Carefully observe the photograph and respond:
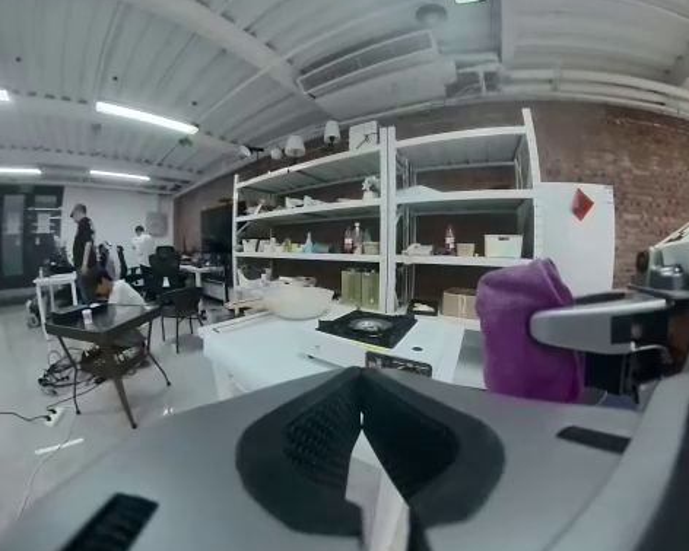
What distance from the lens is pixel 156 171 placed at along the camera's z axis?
3720mm

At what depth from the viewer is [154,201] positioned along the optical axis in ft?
15.39

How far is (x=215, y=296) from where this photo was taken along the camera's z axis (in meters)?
3.94

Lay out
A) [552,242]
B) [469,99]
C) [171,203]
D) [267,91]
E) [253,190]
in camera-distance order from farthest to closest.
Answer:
[171,203], [253,190], [267,91], [469,99], [552,242]

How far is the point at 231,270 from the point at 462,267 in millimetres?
3171

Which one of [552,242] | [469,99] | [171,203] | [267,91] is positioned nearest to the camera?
[552,242]

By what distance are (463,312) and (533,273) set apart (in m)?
1.44

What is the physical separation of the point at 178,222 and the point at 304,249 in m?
5.17

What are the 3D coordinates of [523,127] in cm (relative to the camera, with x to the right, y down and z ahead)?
(111.4, -92.3, 96.8)

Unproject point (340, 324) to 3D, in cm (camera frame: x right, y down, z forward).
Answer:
(-1.0, 13.2, 59.0)

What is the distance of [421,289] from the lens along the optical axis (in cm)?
209.4

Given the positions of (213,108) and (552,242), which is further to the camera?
(213,108)

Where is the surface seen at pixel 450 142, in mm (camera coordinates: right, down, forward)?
(753, -957, 1327)

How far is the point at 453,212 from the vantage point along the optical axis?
1831 millimetres

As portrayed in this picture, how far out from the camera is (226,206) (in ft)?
9.54

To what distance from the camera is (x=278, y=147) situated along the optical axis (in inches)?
88.16

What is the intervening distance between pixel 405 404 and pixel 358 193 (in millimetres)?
2448

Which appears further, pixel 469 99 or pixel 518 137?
pixel 469 99

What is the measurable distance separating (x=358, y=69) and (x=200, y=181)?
170.27 inches

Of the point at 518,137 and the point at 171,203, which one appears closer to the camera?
the point at 518,137

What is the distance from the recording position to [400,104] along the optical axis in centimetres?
185.3

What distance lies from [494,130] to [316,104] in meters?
1.92

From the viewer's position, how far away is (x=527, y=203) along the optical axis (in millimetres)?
1227
